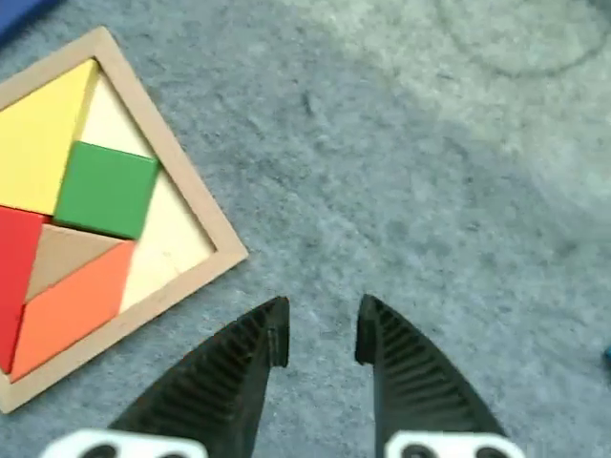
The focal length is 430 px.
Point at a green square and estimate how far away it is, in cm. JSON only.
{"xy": [106, 189], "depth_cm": 18.6}
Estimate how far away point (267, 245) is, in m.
0.20
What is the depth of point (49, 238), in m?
0.18
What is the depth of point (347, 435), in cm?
20.2
